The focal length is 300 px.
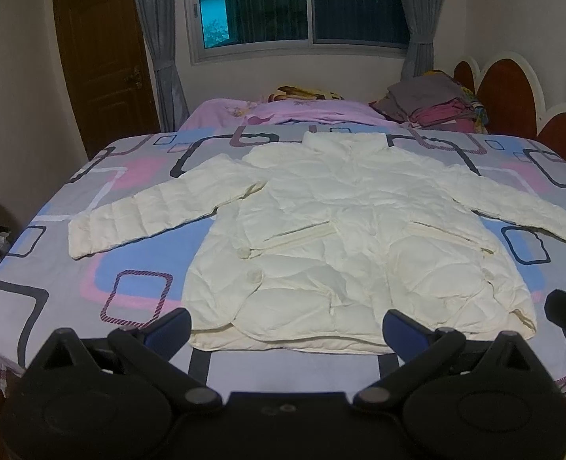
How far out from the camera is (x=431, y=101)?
150.8cm

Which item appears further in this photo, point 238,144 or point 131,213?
point 238,144

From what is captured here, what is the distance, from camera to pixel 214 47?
189.7 cm

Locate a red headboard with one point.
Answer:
(533, 104)

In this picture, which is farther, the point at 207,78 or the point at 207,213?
the point at 207,78

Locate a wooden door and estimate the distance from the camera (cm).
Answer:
(102,56), 176.2 cm

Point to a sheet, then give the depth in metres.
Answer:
(110, 282), 0.429 metres

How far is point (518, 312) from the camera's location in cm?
31.1

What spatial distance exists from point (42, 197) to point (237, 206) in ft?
7.722

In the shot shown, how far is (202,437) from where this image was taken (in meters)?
0.045

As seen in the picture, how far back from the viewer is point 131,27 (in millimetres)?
1645

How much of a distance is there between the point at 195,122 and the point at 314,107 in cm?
64.7

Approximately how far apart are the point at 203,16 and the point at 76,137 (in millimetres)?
1580

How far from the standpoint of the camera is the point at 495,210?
1.708 ft

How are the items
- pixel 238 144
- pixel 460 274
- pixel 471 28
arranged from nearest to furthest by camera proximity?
pixel 460 274
pixel 238 144
pixel 471 28

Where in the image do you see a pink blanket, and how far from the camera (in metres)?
[296, 112], 1.067 metres

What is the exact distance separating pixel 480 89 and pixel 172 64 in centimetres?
218.7

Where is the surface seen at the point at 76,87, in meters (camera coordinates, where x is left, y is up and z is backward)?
(1.816, 1.273, -1.897)

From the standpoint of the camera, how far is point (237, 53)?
1.910 meters

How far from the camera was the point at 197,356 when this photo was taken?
1.093 feet

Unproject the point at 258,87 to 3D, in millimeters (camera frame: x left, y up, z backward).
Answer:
(185, 1075, -2042)

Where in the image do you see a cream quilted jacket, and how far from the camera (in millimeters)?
(347, 234), 467 millimeters
